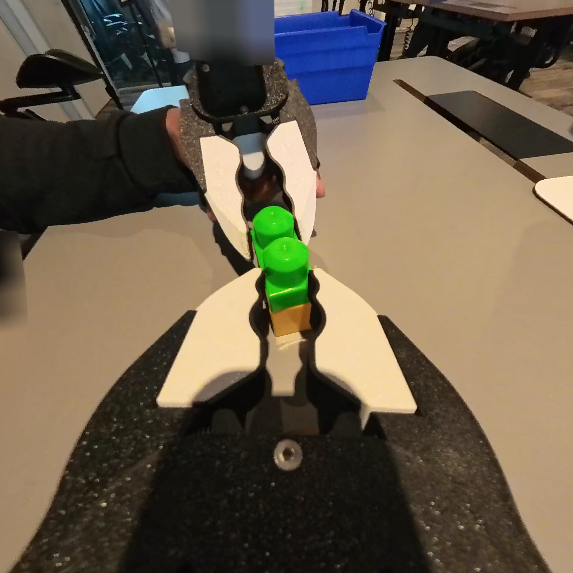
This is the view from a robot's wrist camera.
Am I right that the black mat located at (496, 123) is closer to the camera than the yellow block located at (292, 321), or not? nope
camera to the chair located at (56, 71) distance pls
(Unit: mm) About 380 millimeters.
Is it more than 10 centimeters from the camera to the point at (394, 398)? nope
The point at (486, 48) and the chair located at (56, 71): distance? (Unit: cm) Roughly 295.2 centimeters in a straight line.
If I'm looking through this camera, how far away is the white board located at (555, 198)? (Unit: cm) 25.9 centimeters or so.
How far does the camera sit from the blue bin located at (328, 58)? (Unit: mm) It's about 414 millimeters away.
